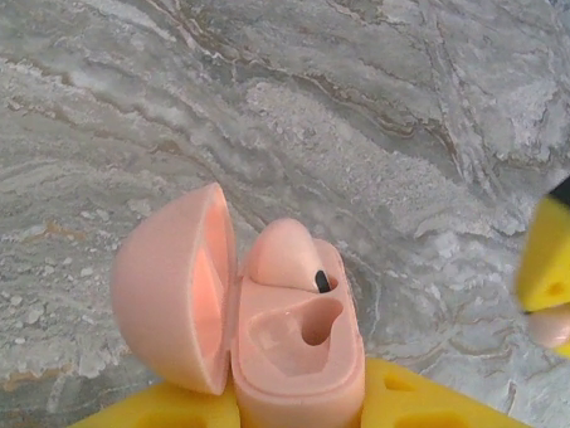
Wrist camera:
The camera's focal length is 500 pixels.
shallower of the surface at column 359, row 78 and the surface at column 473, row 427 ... The surface at column 473, row 427
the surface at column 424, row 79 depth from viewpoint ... 0.366 m
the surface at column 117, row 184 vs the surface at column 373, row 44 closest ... The surface at column 117, row 184
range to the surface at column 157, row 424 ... 0.070 m
